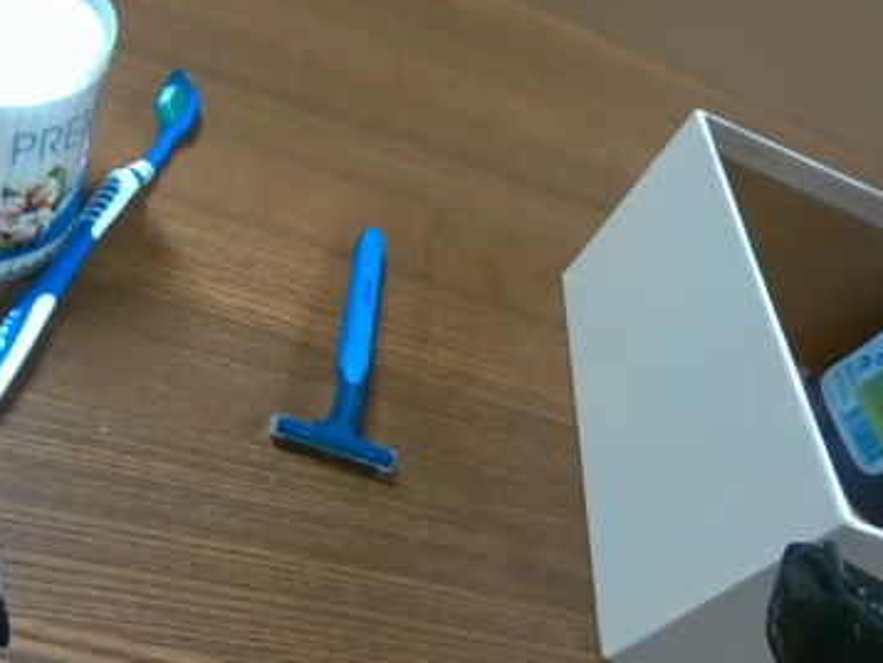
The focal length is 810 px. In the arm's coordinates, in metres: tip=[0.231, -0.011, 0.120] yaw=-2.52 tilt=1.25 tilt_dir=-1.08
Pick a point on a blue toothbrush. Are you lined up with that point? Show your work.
Blue toothbrush: pixel (11, 342)
Going straight down, the gripper lands: below the picture
Gap right in the picture ≈ -0.071 m
Gap up in the picture ≈ 0.114 m
Picture right, in the arm's axes = (cos(yaw), sin(yaw)) = (cos(-2.52), sin(-2.52)) = (-0.813, -0.582)
Picture up, in the arm's axes = (-sin(yaw), cos(yaw)) = (0.582, -0.813)
Move = gap right × picture right + gap up × picture up = -0.071 × (-0.813, -0.582) + 0.114 × (0.582, -0.813) = (0.124, -0.051) m
Target = tip + move = (0.231, -0.011) + (0.124, -0.051) = (0.355, -0.062) m
Distance to move = √(0.124² + (-0.051)²) = 0.134 m
Lined up (within 0.02 m)? 0.134 ≥ 0.02, so no
